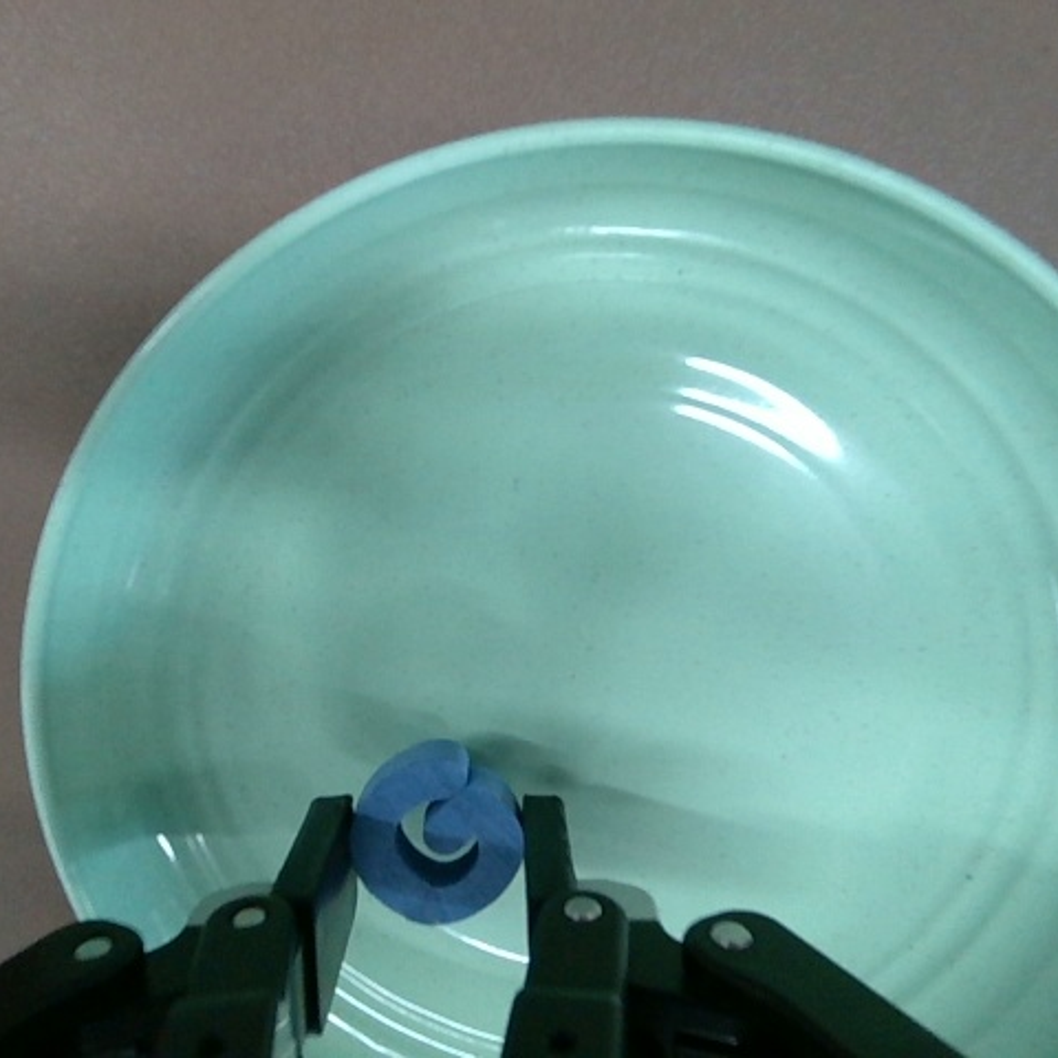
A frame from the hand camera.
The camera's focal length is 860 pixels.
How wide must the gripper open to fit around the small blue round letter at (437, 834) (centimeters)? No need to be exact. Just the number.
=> 3
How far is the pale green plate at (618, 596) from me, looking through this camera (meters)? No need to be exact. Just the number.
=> 0.15
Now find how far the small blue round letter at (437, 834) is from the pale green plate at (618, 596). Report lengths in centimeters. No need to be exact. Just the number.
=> 5
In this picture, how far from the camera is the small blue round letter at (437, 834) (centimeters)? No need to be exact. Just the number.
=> 15
